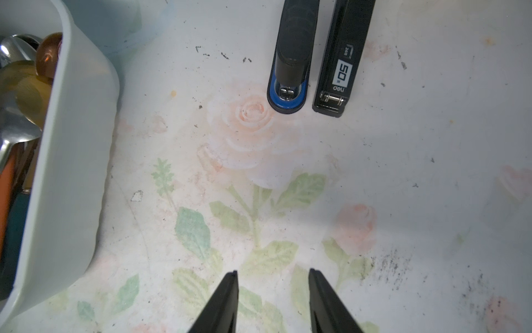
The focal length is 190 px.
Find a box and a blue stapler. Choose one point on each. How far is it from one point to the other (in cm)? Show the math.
Box: pixel (58, 173), depth ≈ 13.4 cm
Blue stapler: pixel (290, 72), depth ≈ 15.1 cm
Gap in the image plane ≈ 18.6 cm
Depth gap = 15.1 - 13.4 = 1.7 cm
Total distance = √(gap in the image plane² + depth gap²) = √(18.6² + 1.7²) = 18.7 cm
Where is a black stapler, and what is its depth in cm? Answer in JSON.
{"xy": [340, 66], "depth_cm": 16.6}
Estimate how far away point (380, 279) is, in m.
0.181
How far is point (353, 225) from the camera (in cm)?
18.7
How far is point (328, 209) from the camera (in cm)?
18.9
